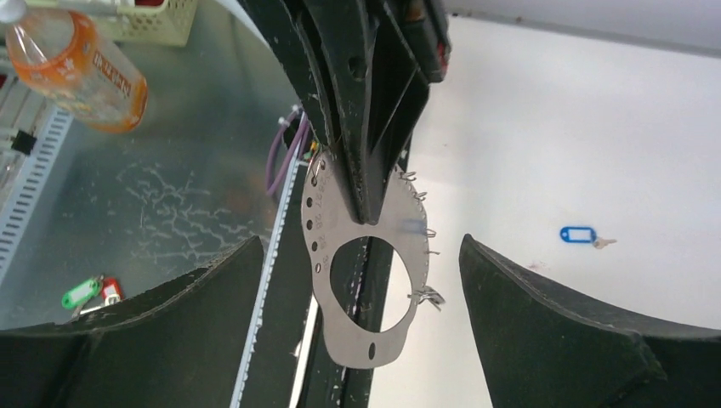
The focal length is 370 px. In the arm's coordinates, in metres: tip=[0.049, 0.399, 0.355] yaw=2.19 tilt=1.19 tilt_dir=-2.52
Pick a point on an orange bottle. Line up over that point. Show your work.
Orange bottle: at (80, 68)
Spot straight below the gripper: (359, 294)
Gap right in the image ≈ -0.317 m
Gap up in the image ≈ 0.239 m
Image right, in the arm's axes = (cos(yaw), sin(yaw)) = (cos(2.19), sin(2.19)) = (-0.580, 0.814)
Image up, in the arm's axes = (-sin(yaw), cos(yaw)) = (-0.814, -0.580)
Move = gap right · image right + gap up · image up = -0.317 · (-0.580, 0.814) + 0.239 · (-0.814, -0.580) = (-0.011, -0.397) m
New position = tip + move = (0.049, 0.399) + (-0.011, -0.397) = (0.038, 0.002) m
Length of the move = √((-0.011)² + (-0.397)²) = 0.397 m
Lined up before moving (within 0.02 m)? 0.397 ≥ 0.02, so no
